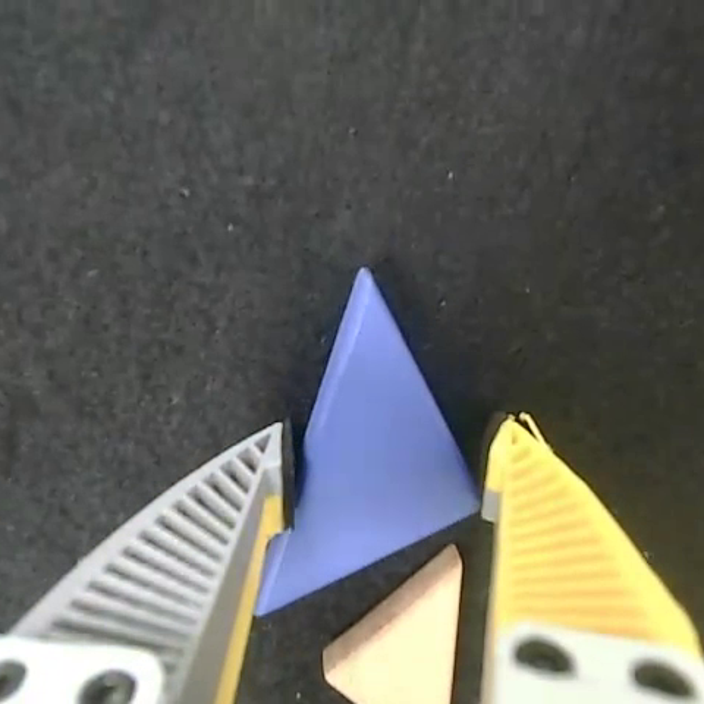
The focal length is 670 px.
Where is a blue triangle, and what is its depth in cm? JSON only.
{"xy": [389, 480], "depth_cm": 11.3}
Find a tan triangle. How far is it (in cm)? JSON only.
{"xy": [395, 656], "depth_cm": 12.5}
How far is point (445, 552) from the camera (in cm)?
12.5
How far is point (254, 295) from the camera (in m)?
0.10
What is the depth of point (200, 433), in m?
0.11
